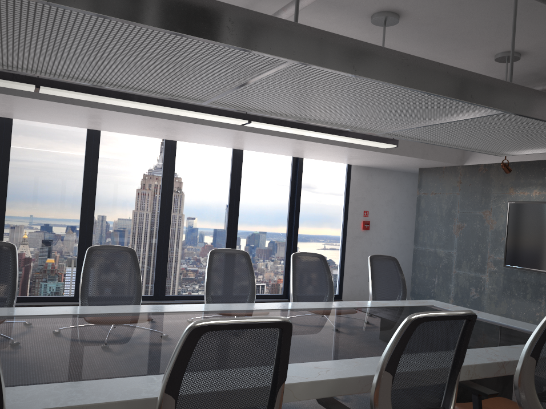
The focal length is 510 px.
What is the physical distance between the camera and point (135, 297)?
4.11 meters

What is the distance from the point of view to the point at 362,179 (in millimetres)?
9568

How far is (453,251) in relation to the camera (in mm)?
8223

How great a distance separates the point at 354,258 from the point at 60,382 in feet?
25.6

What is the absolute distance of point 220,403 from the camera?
186 cm

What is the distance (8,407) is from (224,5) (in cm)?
190

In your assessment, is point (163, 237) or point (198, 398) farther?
point (163, 237)

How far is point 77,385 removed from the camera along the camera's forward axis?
82.2 inches

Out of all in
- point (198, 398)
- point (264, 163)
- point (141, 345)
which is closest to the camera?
point (198, 398)

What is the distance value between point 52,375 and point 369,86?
2253 mm

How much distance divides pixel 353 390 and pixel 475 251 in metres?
6.05

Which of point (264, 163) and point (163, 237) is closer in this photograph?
point (163, 237)

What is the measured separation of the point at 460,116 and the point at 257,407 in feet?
8.57

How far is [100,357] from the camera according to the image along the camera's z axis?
8.21 feet

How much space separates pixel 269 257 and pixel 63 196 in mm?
3474

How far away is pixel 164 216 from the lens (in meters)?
7.90

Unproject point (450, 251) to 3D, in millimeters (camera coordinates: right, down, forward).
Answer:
(2913, 767, 8281)

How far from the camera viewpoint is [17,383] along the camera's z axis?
208 cm

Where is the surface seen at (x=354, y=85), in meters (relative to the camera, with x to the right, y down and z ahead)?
(0.48, -0.71, 3.00)

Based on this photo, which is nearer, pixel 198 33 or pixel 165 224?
pixel 198 33

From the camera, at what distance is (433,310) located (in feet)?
15.2

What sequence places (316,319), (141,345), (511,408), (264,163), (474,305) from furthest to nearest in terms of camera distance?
(264,163) > (474,305) > (316,319) > (511,408) > (141,345)

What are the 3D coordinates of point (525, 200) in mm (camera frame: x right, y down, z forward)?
(3566, -56, 7156)
